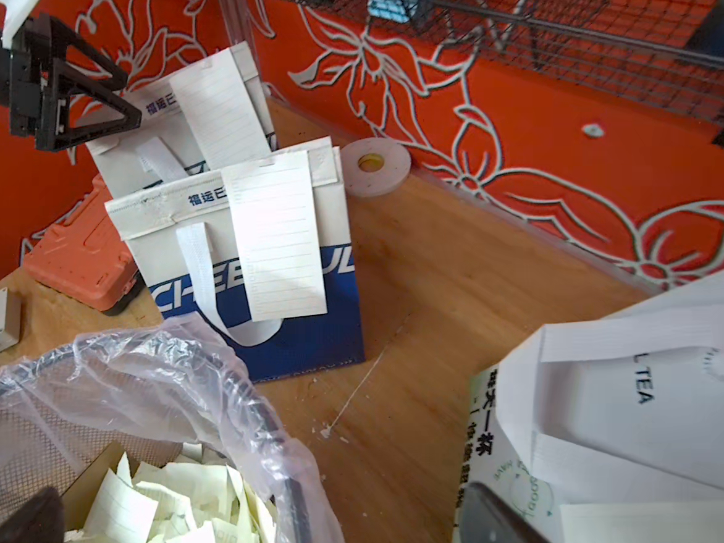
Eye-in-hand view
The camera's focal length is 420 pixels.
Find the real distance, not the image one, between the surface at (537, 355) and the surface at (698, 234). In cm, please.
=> About 31.9 cm
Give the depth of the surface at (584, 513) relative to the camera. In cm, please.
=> About 27.6 cm
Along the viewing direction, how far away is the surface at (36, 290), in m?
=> About 0.576 m
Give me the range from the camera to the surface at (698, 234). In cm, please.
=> About 52.1 cm
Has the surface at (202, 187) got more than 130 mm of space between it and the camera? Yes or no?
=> Yes
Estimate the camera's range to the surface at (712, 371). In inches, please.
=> About 10.5 in
